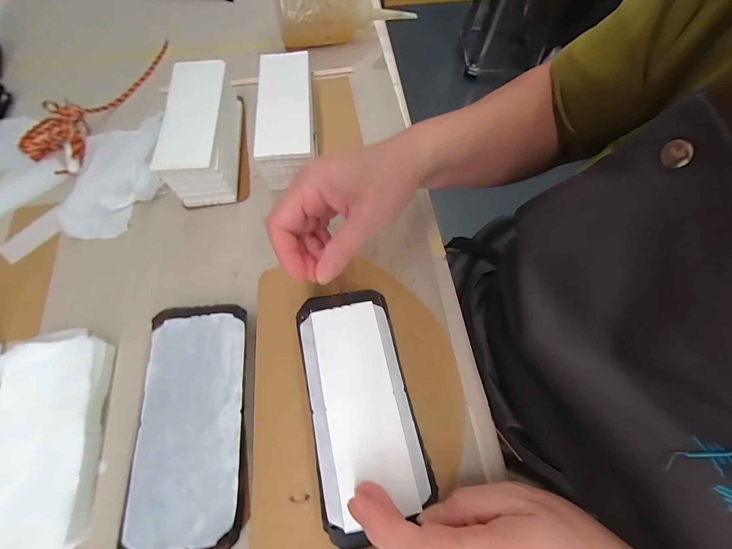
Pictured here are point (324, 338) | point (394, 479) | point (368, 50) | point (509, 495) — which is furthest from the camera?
point (368, 50)

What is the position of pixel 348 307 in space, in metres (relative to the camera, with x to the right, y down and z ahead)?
(-0.014, 0.028, 0.256)

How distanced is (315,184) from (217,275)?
159 millimetres

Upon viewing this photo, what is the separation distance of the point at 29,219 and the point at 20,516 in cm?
27.1

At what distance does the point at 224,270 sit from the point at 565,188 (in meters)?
0.296

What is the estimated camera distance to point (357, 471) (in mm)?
211

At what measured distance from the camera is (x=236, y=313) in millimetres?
255

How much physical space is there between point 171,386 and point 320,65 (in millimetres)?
408

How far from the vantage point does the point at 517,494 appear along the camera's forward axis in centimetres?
18.1

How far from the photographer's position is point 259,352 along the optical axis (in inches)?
10.29

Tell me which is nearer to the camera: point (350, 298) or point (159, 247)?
point (350, 298)

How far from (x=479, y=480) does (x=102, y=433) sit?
0.284m

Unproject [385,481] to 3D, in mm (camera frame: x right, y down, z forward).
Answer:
(13, 140, 209)

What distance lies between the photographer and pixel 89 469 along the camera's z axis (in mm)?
221

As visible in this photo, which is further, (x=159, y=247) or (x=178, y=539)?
(x=159, y=247)

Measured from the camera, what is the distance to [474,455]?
0.224m

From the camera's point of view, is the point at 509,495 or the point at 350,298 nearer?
the point at 509,495

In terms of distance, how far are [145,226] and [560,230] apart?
0.379 metres

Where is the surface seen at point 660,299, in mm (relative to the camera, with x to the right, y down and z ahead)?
(157, 13, 165)

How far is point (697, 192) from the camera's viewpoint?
0.153m

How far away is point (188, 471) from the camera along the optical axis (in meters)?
0.209

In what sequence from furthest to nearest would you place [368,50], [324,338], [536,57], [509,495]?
[536,57] → [368,50] → [324,338] → [509,495]

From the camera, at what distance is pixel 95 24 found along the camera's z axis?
472 millimetres
